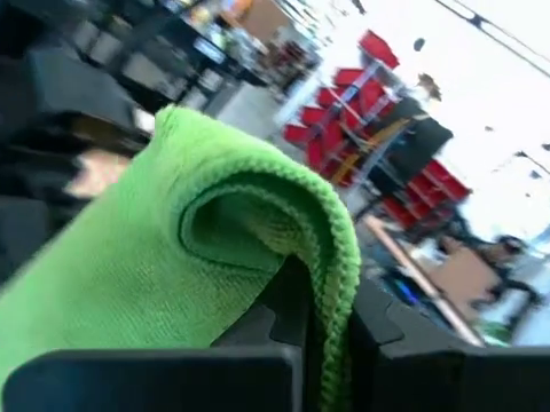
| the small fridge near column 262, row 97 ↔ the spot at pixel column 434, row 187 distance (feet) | No small fridge visible. |
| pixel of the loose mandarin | Can't see any loose mandarin. |
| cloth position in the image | column 325, row 269 |
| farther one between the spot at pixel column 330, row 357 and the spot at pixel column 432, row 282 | spot at pixel column 432, row 282 |
